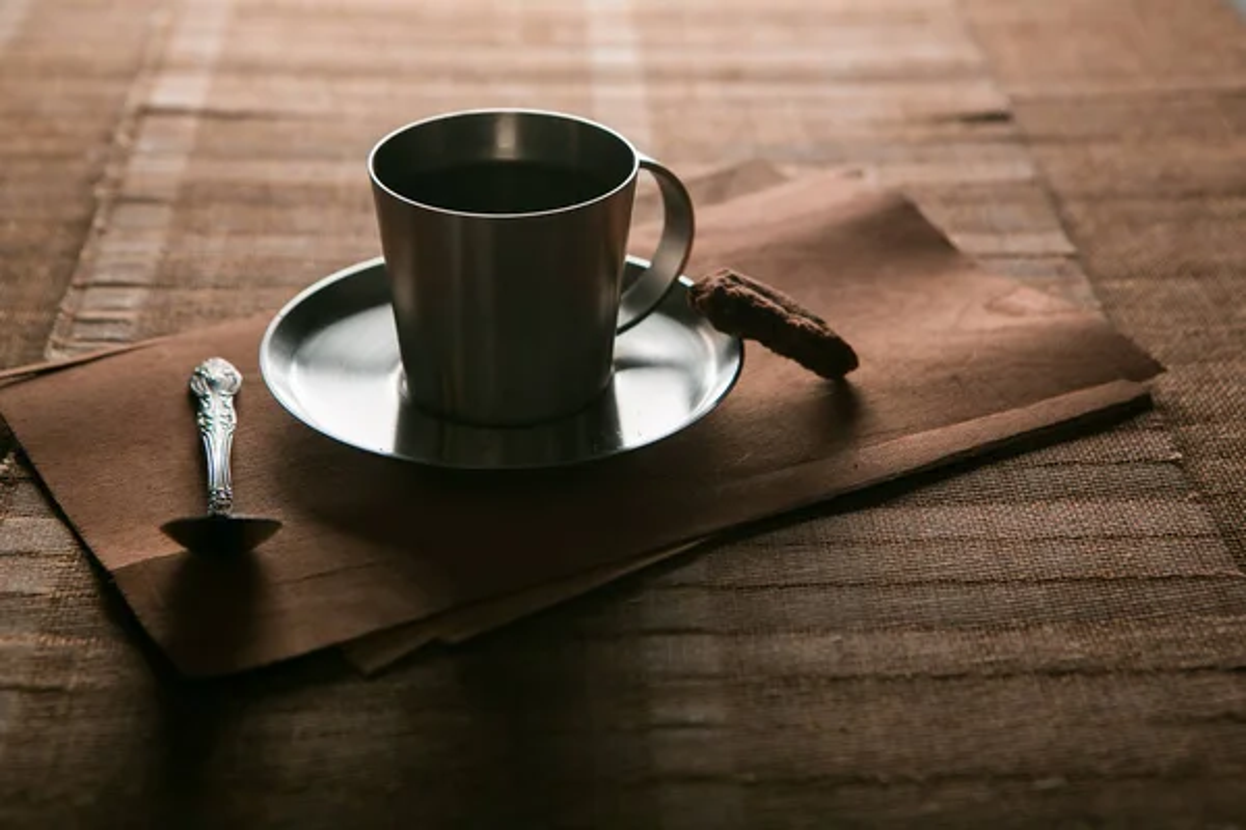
Find the depth of the cup interior near x=503, y=162.
A) 0.611 m
B) 0.857 m
A
How much distance lies between the cup rim near x=499, y=111 and the metal saucer near x=376, y=416, point to point?
A) 0.090 m
B) 0.169 m
A
Estimate the real-world distance between the metal cup near x=513, y=264 and the saucer rim near x=443, y=463.
A) 0.018 m
B) 0.054 m
C) 0.031 m
B
Tell me the distance between the camera and the metal cup near x=513, y=264.
A) 0.300 m
B) 0.569 m
C) 2.045 m
D) 1.079 m
B
Does the metal saucer near x=376, y=416 lie beyond 1 m of the camera?
A) No
B) Yes
A
what depth is the saucer rim near x=443, y=463 at
A) 0.137 m
B) 0.570 m
C) 0.067 m
D) 0.279 m
B
